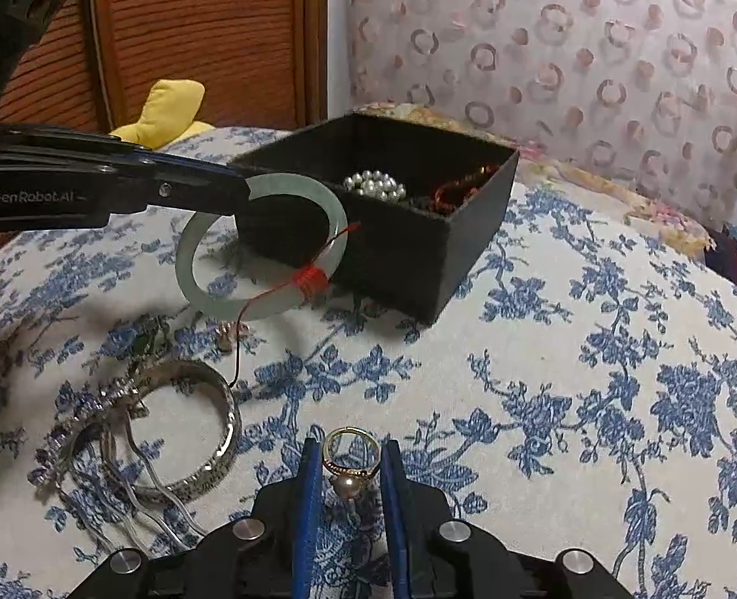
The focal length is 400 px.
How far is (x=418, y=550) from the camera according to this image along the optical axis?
6.9cm

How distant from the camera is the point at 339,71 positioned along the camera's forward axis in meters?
2.079

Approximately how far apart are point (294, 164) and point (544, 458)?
22.0cm

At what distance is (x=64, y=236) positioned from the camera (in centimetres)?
26.6

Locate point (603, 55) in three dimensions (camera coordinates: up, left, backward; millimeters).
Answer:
(1183, -1093, -1392)

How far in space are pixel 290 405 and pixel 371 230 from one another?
3.24 inches

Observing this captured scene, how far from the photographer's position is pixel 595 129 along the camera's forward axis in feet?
5.333

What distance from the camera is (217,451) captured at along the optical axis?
0.125m

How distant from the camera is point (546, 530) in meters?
0.115

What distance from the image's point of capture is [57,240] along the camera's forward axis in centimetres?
26.3

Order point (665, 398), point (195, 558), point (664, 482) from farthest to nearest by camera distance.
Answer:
point (665, 398) → point (664, 482) → point (195, 558)

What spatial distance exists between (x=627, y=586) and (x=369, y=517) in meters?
0.102

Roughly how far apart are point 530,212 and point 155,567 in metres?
0.313

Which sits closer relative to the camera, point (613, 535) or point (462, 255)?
point (613, 535)

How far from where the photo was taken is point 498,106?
182.3 cm

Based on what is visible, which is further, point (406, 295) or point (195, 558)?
point (406, 295)

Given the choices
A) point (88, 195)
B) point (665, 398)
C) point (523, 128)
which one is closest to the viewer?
point (88, 195)

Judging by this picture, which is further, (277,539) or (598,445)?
(598,445)

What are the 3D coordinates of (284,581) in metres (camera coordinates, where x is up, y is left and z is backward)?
(-0.051, 0.015, -0.059)

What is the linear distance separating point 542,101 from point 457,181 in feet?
6.139

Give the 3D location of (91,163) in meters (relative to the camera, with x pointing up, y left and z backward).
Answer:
(0.045, 0.083, -0.097)

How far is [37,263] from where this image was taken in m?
0.238

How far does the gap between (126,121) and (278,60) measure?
57.2cm
